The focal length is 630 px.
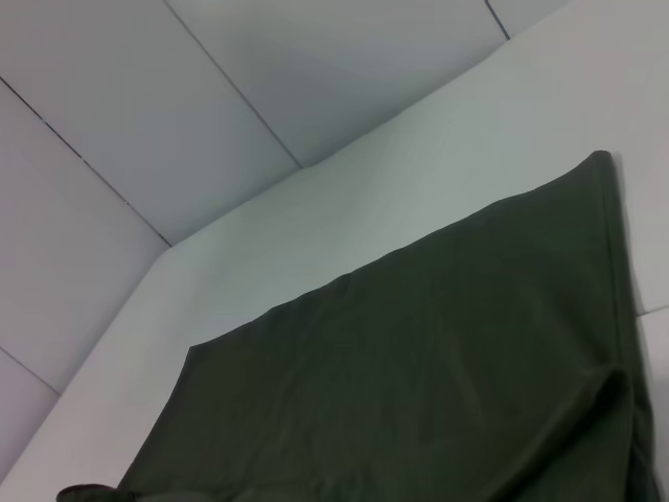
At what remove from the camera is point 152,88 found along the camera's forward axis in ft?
3.399

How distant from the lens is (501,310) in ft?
1.479

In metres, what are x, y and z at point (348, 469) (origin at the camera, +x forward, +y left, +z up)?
(0.433, -0.006, -0.146)

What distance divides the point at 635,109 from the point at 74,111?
35.93 inches

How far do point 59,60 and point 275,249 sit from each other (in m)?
0.509

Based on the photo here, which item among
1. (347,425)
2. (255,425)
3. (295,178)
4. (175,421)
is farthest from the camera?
(295,178)

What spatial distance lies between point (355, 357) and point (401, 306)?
2.28 inches

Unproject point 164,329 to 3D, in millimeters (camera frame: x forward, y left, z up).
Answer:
(930, 257, -111)

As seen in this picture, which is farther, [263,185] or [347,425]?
[263,185]

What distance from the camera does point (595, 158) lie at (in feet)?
1.709

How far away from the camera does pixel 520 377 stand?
0.388 m

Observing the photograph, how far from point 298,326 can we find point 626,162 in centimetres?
33.6

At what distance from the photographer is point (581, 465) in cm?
31.5

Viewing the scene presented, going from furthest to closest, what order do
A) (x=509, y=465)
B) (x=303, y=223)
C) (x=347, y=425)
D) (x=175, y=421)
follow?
(x=303, y=223), (x=175, y=421), (x=347, y=425), (x=509, y=465)

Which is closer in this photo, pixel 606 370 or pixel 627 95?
pixel 606 370

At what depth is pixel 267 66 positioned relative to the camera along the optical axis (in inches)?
37.90

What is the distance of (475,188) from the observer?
2.035 feet

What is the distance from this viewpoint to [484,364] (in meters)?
0.418

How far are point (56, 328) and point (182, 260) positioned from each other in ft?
0.767

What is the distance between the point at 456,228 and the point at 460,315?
125mm

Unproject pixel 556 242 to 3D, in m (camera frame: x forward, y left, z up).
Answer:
(0.471, -0.160, 0.009)

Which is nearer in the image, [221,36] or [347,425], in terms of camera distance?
[347,425]

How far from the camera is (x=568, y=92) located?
0.647 metres
